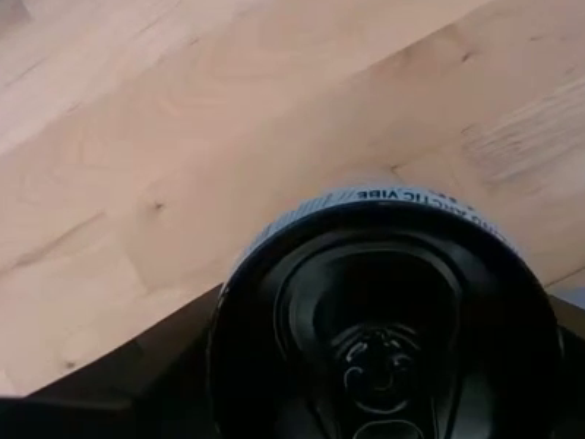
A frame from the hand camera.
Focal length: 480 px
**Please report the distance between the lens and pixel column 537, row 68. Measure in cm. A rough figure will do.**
20 cm

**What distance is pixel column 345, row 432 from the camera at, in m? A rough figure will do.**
0.07 m

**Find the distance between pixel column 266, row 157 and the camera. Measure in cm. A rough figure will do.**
23 cm

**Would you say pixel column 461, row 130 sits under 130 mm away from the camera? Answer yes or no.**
no

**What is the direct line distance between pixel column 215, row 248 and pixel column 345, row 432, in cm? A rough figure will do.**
17 cm

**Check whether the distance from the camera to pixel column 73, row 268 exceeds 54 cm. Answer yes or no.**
no

